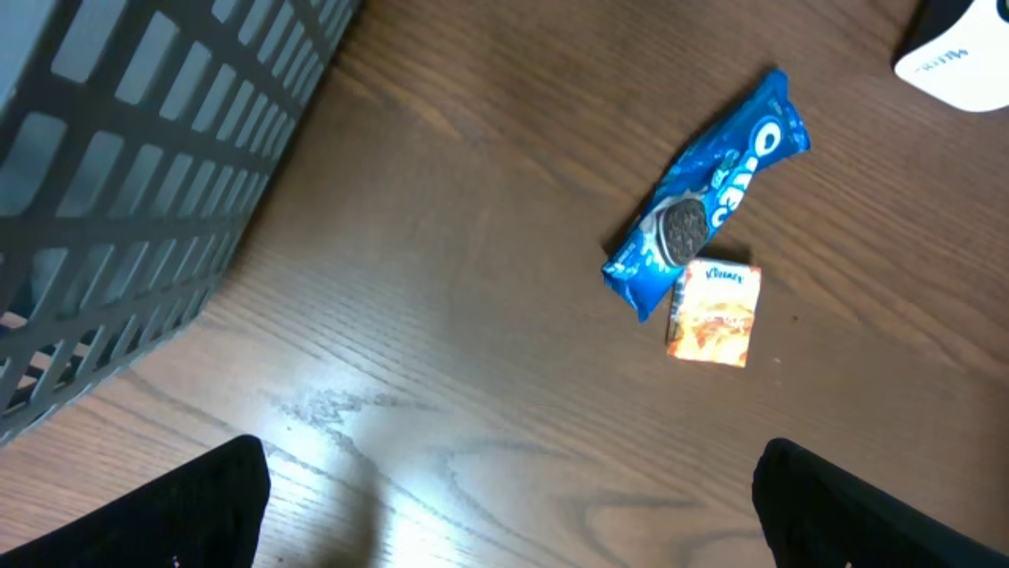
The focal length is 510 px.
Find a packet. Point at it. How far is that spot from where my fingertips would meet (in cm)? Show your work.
Where the fingertips would meet: pixel (502, 466), depth ≈ 9.5 cm
Packet: pixel (759, 136), depth ≈ 33.7 cm
Ahead = object depth − fingertip depth = 33.7 − 9.5 = 24.2 cm
Right of the fingertips ≈ 16.8 cm
Down from the fingertips ≈ -13.2 cm
Total distance = √(ahead² + right² + down²) = √(24.2² + 16.8² + (-13.2)²) = 32.3 cm
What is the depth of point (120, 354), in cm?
23.1
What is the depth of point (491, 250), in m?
0.366
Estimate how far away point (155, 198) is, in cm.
19.3
